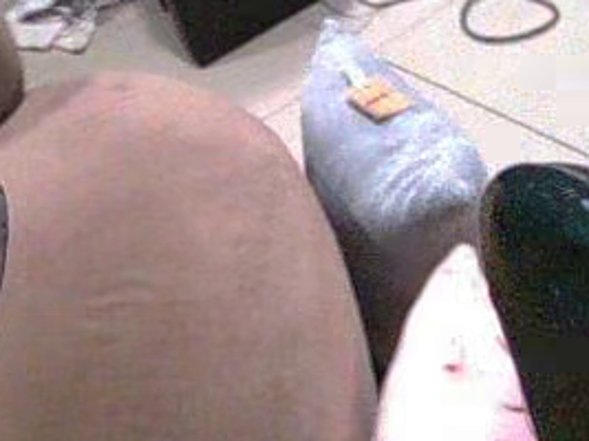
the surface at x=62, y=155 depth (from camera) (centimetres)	84
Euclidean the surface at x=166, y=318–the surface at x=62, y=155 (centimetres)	27
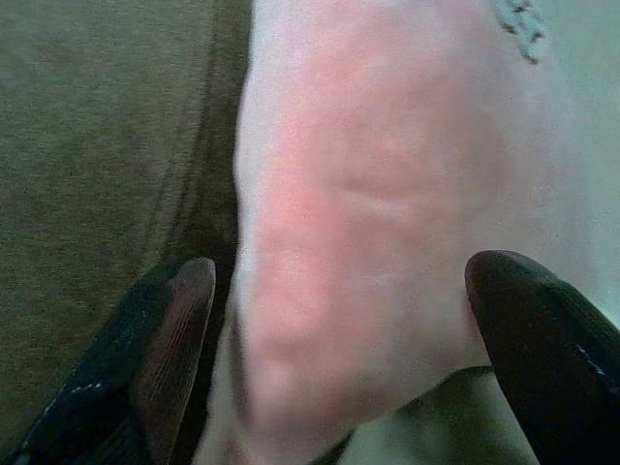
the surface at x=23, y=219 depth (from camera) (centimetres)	14
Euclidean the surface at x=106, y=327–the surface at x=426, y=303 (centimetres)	8
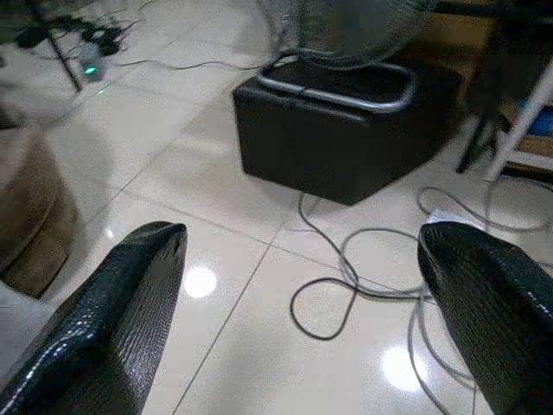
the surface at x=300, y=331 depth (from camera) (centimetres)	79
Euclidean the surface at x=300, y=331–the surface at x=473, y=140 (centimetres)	74
